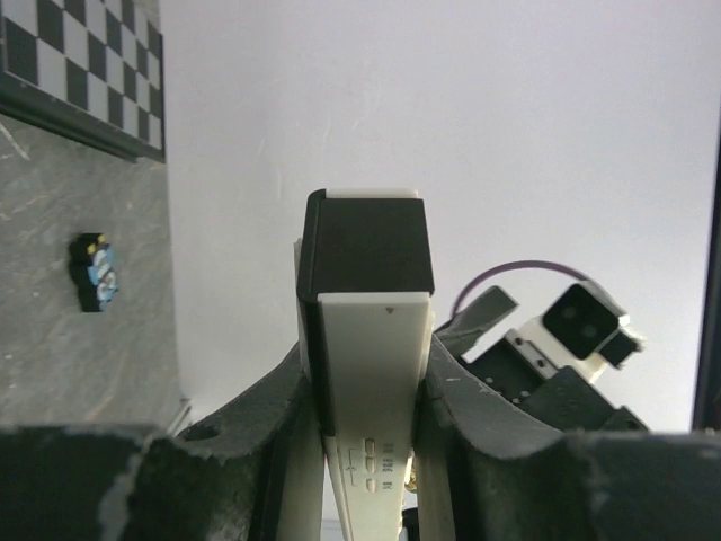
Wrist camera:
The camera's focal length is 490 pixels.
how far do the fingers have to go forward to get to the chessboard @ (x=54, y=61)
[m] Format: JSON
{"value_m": 0.275}
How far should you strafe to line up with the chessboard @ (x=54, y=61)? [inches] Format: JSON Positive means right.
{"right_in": -9.4}
